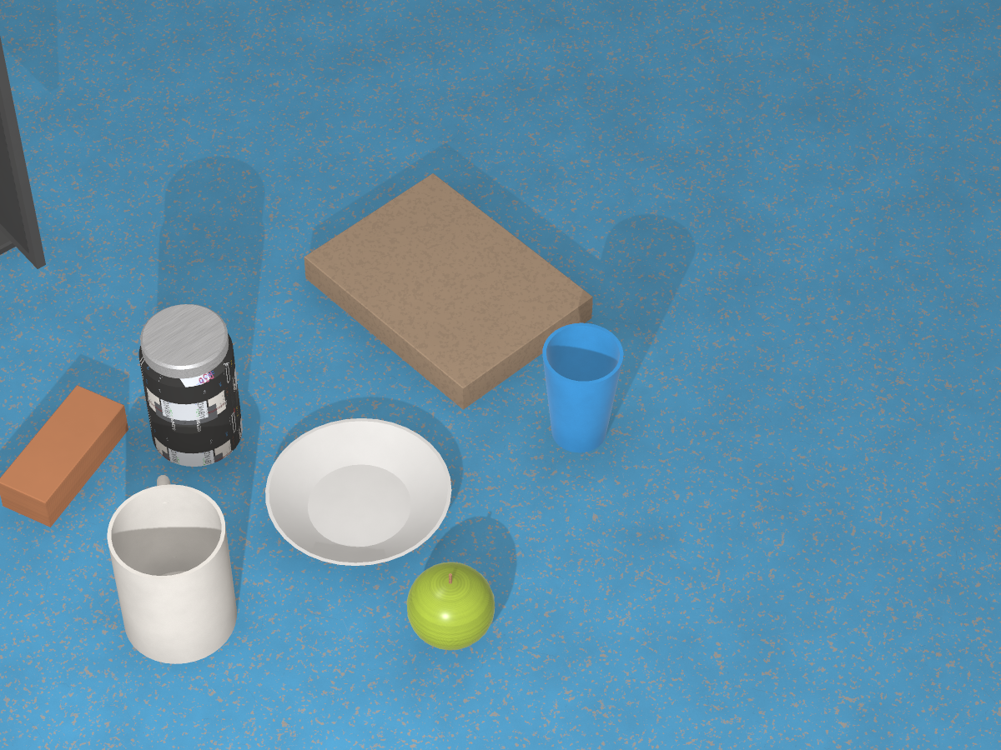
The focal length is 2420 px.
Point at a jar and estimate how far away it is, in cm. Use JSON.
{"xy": [190, 385], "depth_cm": 190.5}
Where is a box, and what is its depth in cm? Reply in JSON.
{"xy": [62, 456], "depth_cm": 195.2}
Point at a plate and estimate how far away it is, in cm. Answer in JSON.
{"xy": [358, 492], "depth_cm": 196.8}
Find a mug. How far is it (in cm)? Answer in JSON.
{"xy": [169, 547], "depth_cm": 189.0}
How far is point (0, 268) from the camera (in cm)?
213.1
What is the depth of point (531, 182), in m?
2.204
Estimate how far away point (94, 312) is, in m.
2.098
